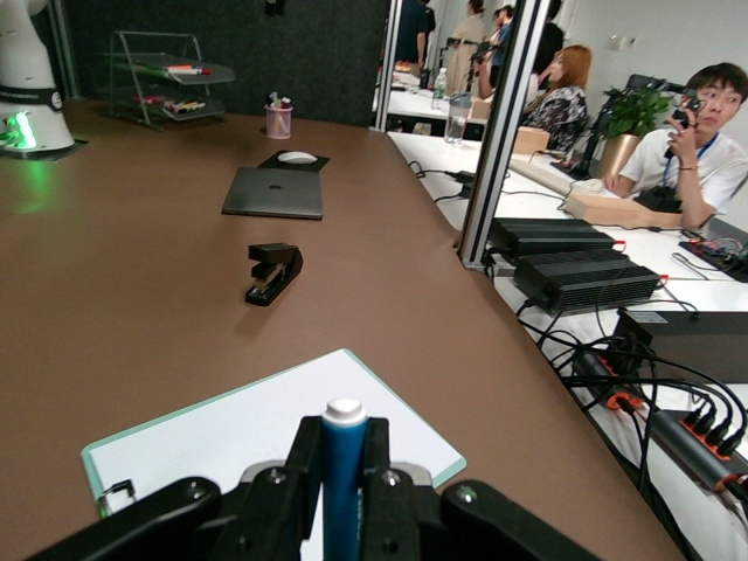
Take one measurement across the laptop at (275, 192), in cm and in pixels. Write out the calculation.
Physical size: about 20.8 cm
Edges: (229, 190), (320, 195)
Size in pixels = sqrt((320 - 229)^2 + (195 - 190)^2) = 91 px
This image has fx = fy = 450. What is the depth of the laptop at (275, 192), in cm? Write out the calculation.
Distance = focal length * physical size / size in pixels = 450 * 20.8 / 91 = 102.9 cm
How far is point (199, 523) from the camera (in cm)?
10.3
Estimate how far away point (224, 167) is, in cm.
120.8
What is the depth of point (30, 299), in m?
0.61
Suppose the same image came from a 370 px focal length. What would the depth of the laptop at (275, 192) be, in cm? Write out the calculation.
Distance = focal length * physical size / size in pixels = 370 * 20.8 / 91 = 84.6 cm
